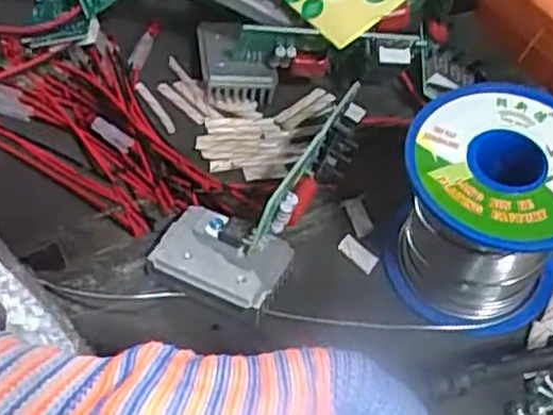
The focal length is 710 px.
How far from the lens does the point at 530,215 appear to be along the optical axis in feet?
0.710

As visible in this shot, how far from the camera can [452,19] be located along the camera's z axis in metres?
0.341

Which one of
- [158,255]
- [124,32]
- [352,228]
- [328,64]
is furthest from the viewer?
[124,32]

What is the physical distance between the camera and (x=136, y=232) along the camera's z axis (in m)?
0.283

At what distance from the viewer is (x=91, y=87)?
316mm

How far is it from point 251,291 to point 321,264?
0.041 meters

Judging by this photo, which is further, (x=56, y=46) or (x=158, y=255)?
(x=56, y=46)

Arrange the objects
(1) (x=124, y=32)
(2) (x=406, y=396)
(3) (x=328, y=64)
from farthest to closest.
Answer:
(1) (x=124, y=32)
(3) (x=328, y=64)
(2) (x=406, y=396)

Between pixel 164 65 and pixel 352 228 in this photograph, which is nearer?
pixel 352 228

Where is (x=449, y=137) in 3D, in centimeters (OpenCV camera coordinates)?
(5.7, -2.3, 23.4)

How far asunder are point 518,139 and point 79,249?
0.167 metres

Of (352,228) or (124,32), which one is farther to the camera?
(124,32)

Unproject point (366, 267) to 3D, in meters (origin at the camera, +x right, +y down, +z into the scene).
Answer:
(0.035, 0.023, 0.277)

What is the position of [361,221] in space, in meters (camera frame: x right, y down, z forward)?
(0.034, 0.006, 0.284)

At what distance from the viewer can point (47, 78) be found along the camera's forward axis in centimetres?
32.8

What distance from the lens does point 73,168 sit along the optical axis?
303mm

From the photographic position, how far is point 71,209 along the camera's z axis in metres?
0.290

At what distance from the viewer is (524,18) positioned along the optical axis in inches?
11.36

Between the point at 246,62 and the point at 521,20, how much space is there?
0.120 meters

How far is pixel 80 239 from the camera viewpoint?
28.0 cm

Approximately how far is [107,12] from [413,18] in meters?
0.148

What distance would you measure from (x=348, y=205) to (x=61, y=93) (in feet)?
0.456

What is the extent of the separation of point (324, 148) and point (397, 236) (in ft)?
0.148
